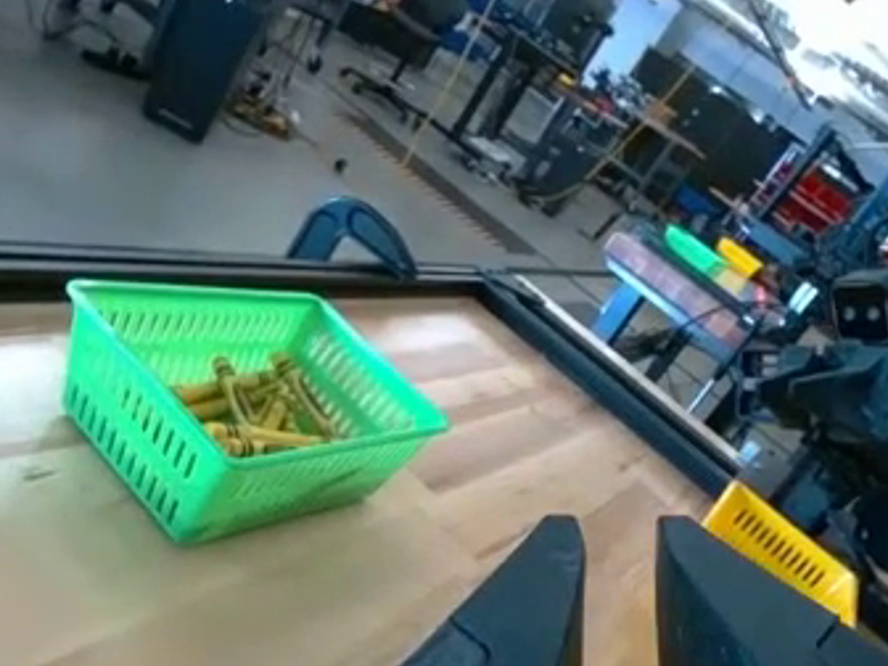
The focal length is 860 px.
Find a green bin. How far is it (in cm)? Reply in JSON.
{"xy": [151, 329], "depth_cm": 38.2}
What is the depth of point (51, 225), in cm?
227.0
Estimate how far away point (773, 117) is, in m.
4.311
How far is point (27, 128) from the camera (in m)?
2.677
